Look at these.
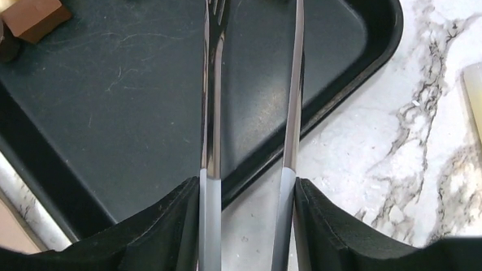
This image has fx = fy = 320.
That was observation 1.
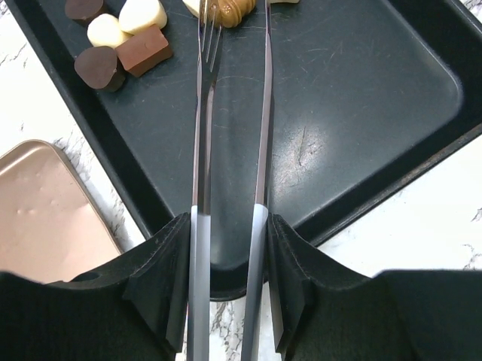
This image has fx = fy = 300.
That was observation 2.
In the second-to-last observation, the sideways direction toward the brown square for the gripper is left.
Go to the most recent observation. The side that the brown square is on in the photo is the left.
